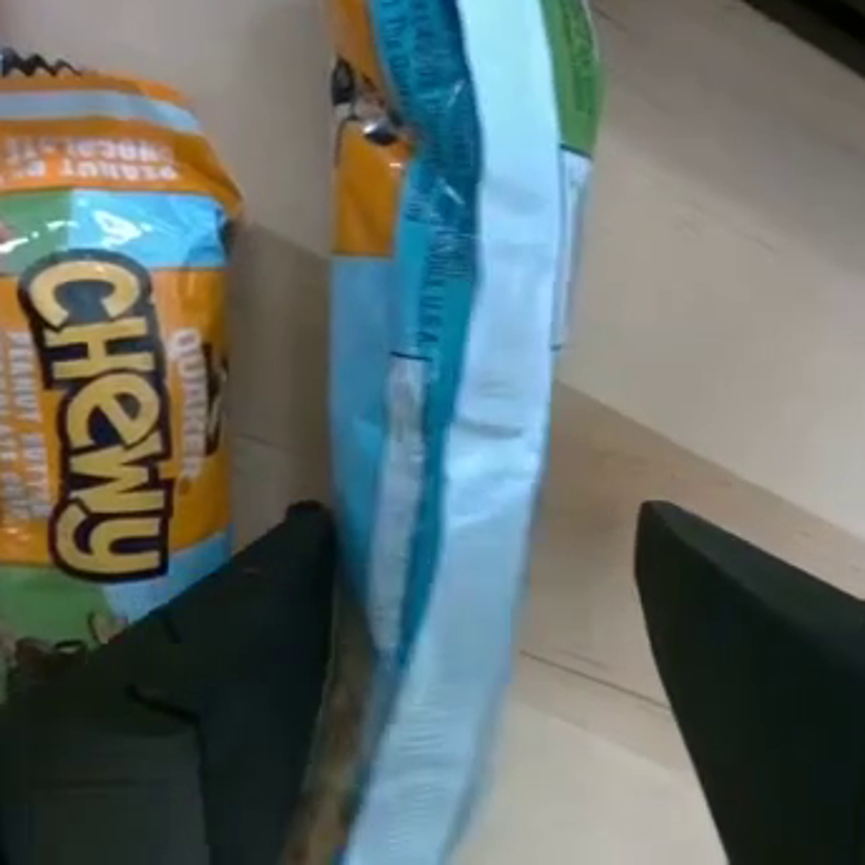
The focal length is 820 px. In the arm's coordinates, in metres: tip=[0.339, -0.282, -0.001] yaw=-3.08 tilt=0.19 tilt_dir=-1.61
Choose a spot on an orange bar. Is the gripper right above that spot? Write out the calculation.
Orange bar: at (91, 375)
Spot straight below the gripper: (503, 544)
Gap right in the picture ~ -0.045 m
Gap up in the picture ~ 0.026 m
Picture right, in the arm's axes = (cos(yaw), sin(yaw)) = (cos(-3.08), sin(-3.08)) = (-0.998, -0.062)
Picture up, in the arm's axes = (-sin(yaw), cos(yaw)) = (0.062, -0.998)
Move = gap right * picture right + gap up * picture up = -0.045 * (-0.998, -0.062) + 0.026 * (0.062, -0.998) = (0.047, -0.023) m
Target = tip + move = (0.339, -0.282) + (0.047, -0.023) = (0.386, -0.305) m
Distance to move = sqrt(0.047**2 + (-0.023)**2) = 0.052 m
Lined up (within 0.02 m)? 0.052 >= 0.02, so no
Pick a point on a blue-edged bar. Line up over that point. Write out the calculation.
Blue-edged bar: at (446, 338)
Spot straight below the gripper: (503, 544)
Gap right in the picture ~ -0.008 m
Gap up in the picture ~ 0.030 m
Picture right, in the arm's axes = (cos(yaw), sin(yaw)) = (cos(-3.08), sin(-3.08)) = (-0.998, -0.062)
Picture up, in the arm's axes = (-sin(yaw), cos(yaw)) = (0.062, -0.998)
Move = gap right * picture right + gap up * picture up = -0.008 * (-0.998, -0.062) + 0.030 * (0.062, -0.998) = (0.010, -0.029) m
Target = tip + move = (0.339, -0.282) + (0.010, -0.029) = (0.349, -0.311) m
Distance to move = sqrt(0.010**2 + (-0.029)**2) = 0.031 m
Already lined up (within 0.02 m)? 0.031 >= 0.02, so no
